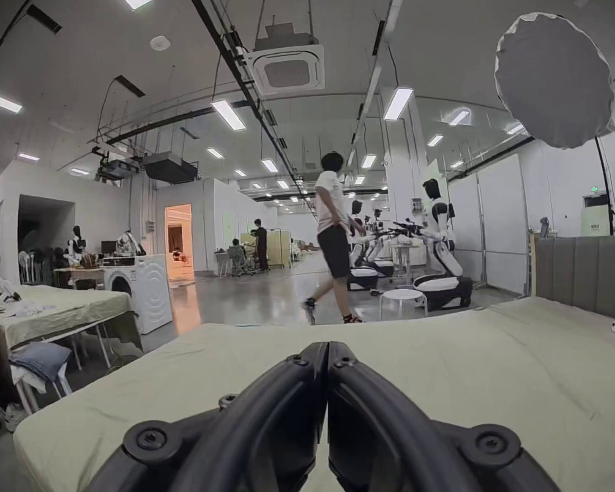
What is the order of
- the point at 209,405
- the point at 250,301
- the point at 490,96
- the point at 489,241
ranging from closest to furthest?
1. the point at 209,405
2. the point at 489,241
3. the point at 250,301
4. the point at 490,96

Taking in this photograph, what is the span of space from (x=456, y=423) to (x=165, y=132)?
941.8cm

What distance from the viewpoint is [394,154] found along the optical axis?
19.860ft

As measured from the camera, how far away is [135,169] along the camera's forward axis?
610.3 cm

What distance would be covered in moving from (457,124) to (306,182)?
19.790ft

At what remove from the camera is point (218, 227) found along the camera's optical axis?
7.352 meters

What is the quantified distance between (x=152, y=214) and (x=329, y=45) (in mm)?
7241

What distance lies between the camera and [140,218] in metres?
6.426

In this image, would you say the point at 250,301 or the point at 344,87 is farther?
the point at 344,87

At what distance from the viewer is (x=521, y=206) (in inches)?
81.50

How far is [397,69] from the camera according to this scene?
15.825ft

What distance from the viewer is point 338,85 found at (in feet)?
18.697

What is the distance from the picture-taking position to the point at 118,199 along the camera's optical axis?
6074mm

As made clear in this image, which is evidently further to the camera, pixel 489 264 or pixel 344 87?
pixel 344 87

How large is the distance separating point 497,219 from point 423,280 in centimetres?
144.0

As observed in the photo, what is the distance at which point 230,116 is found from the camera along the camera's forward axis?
4165 millimetres

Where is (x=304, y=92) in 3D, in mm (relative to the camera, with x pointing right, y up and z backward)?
(-160, 4428, -6043)

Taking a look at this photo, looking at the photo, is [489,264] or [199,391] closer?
[199,391]

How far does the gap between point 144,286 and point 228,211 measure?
6062mm

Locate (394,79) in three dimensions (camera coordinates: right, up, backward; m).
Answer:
(2.327, 4.620, -5.272)

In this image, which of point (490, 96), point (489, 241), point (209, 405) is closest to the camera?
point (209, 405)

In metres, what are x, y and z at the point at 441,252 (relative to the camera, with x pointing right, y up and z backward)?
(1.592, -0.084, -2.567)

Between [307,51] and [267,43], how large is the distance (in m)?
0.564
